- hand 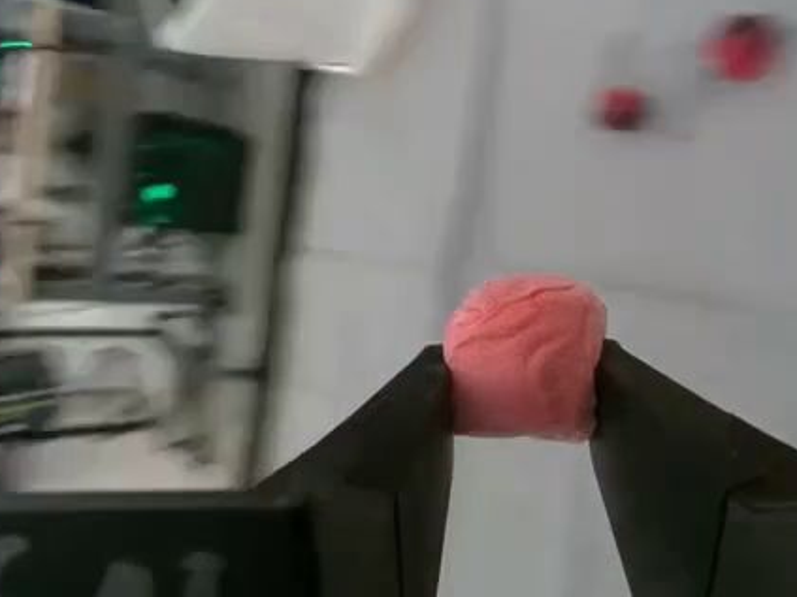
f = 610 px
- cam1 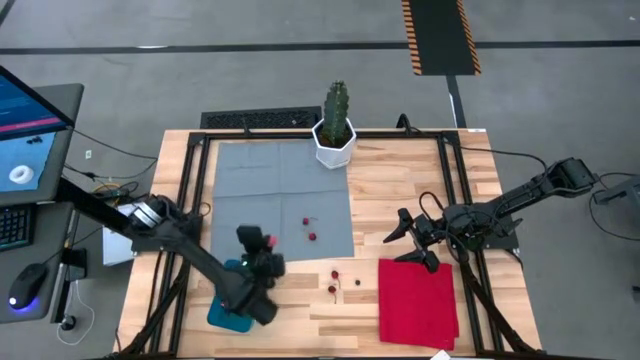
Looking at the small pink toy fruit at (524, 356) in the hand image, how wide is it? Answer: About 2.5 centimeters across.
